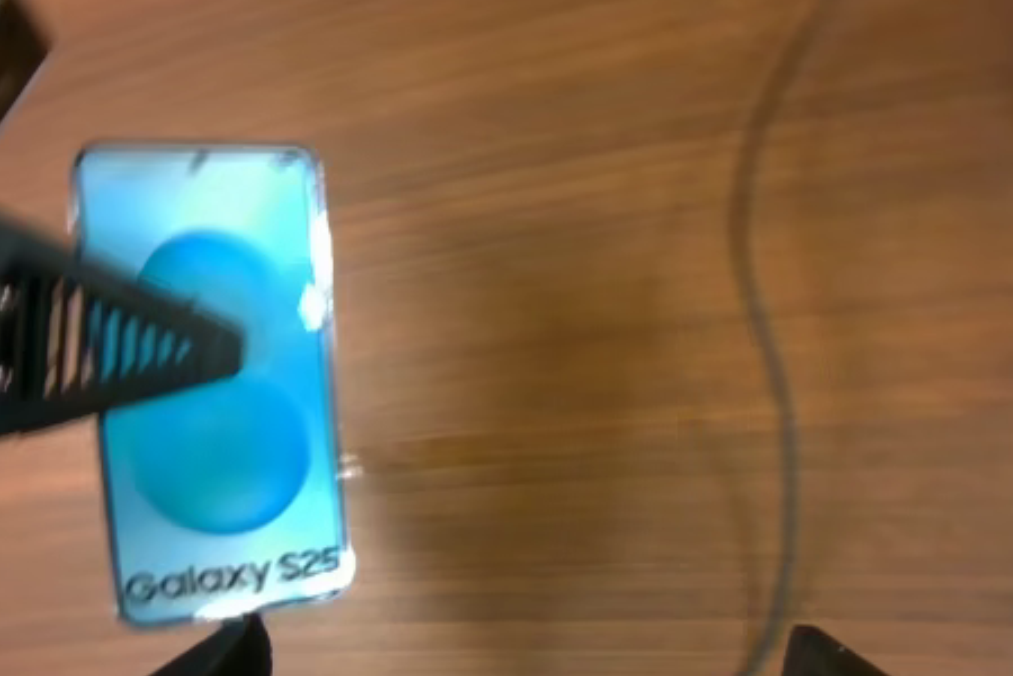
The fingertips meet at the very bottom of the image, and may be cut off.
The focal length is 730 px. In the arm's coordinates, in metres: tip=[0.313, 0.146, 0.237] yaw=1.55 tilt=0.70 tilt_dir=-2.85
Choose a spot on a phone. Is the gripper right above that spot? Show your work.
Phone: at (199, 215)
Spot straight below the gripper: (661, 595)
Gap right in the picture ≈ -0.121 m
Gap up in the picture ≈ 0.114 m
Picture right, in the arm's axes = (cos(yaw), sin(yaw)) = (cos(1.55), sin(1.55)) = (0.021, 1.000)
Picture up, in the arm's axes = (-sin(yaw), cos(yaw)) = (-1.000, 0.021)
Move = gap right · picture right + gap up · picture up = -0.121 · (0.021, 1.000) + 0.114 · (-1.000, 0.021) = (-0.117, -0.119) m
Goal = tip + move = (0.313, 0.146) + (-0.117, -0.119) = (0.196, 0.027) m
Distance to move = √((-0.117)² + (-0.119)²) = 0.167 m
Lined up (within 0.02 m)? 0.167 ≥ 0.02, so no
